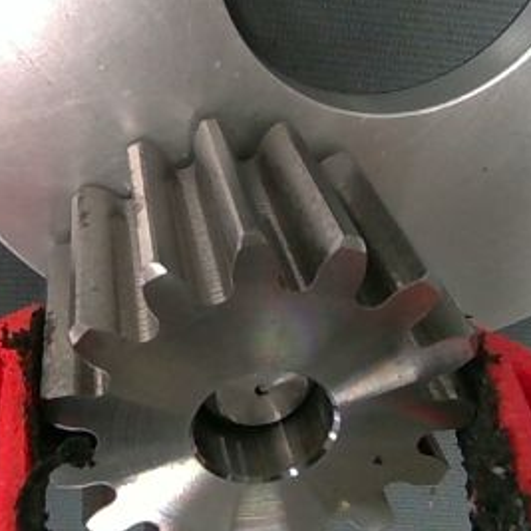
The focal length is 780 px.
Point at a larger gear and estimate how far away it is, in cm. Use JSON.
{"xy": [259, 349], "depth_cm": 7.9}
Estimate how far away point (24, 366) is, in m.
0.084
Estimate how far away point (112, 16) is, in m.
0.092
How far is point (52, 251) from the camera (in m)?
0.101
